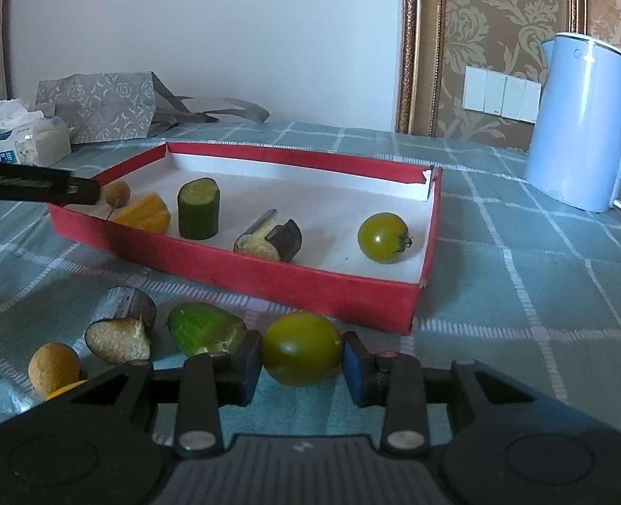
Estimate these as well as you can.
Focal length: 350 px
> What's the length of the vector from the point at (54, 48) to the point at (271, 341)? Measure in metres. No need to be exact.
Best guess: 1.19 metres.
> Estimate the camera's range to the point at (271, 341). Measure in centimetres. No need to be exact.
13 centimetres, roughly.
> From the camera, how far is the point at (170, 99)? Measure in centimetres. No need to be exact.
Roughly 56 centimetres.
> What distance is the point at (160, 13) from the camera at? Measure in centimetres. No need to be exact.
It's roughly 68 centimetres from the lens.
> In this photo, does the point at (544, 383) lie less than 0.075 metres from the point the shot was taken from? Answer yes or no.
No.
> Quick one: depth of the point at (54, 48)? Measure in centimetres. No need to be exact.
About 74 centimetres.
